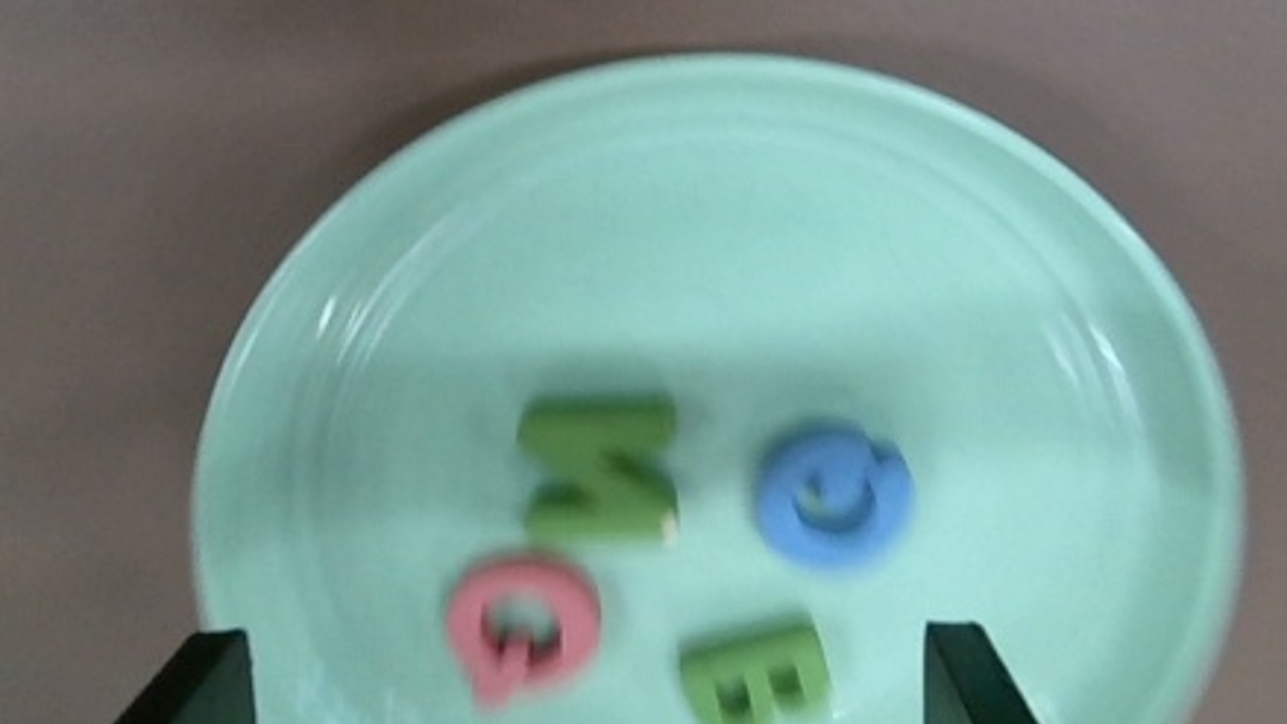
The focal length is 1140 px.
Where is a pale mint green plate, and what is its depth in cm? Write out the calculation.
Location: (716, 194)
Edge pixels: (194, 492), (1241, 492)
Span in the image = 1241 - 194 = 1047 px
Physical span ≈ 19.4 cm
Distance = focal length · physical span / span in the image = 1140 · 19.4 / 1047 = 21.1 cm
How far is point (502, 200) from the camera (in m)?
0.21
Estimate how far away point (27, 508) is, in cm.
23.9
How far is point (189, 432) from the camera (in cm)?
23.4
